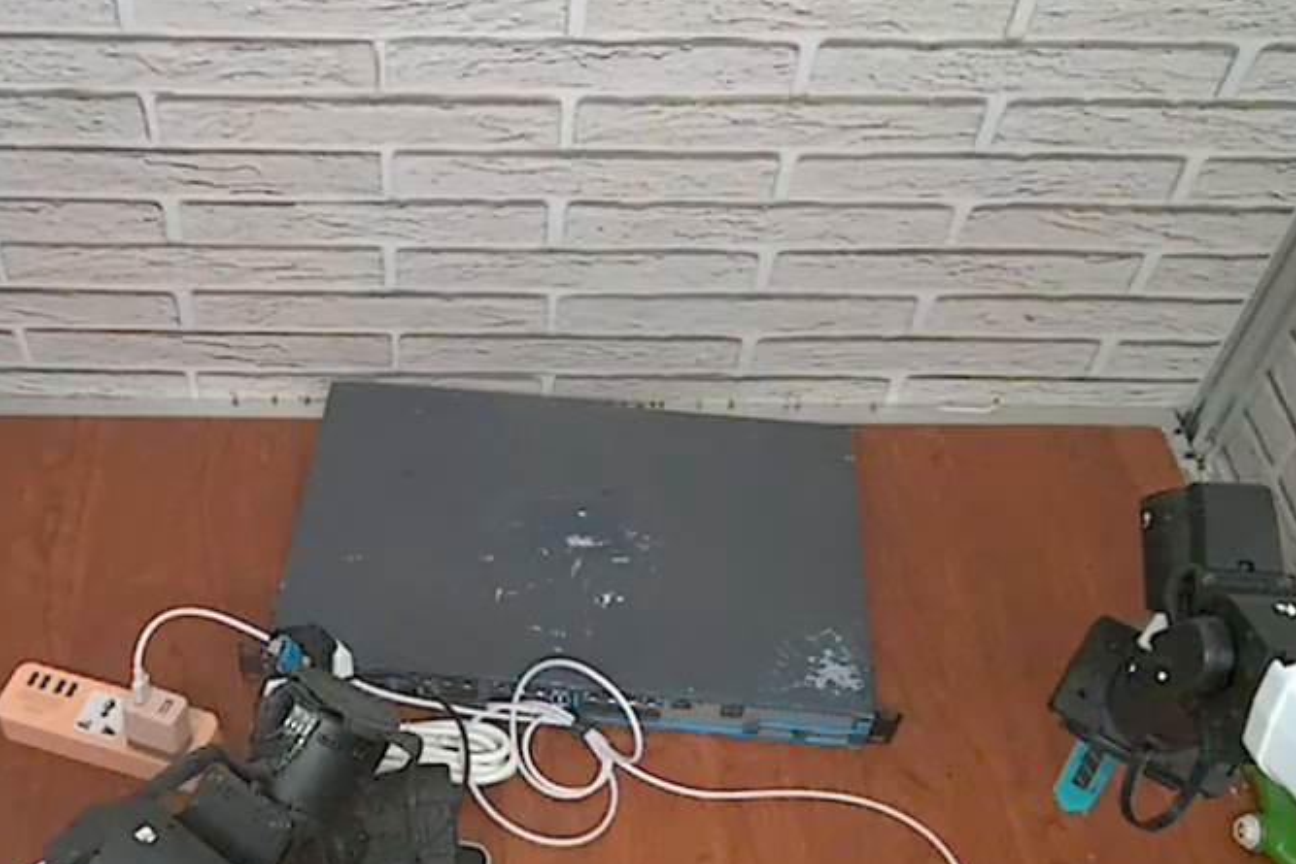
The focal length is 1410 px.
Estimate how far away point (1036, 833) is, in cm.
98.6
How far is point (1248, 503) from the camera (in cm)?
70.8
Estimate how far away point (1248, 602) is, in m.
0.643
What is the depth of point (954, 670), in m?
1.070
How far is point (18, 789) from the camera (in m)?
0.998
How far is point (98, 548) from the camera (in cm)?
114.0
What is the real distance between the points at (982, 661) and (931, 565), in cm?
9.7
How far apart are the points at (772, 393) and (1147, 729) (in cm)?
56.4
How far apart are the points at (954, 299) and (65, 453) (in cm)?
76.5
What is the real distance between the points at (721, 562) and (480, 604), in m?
0.191
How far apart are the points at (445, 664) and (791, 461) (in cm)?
35.3
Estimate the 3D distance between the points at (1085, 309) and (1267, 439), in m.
0.198
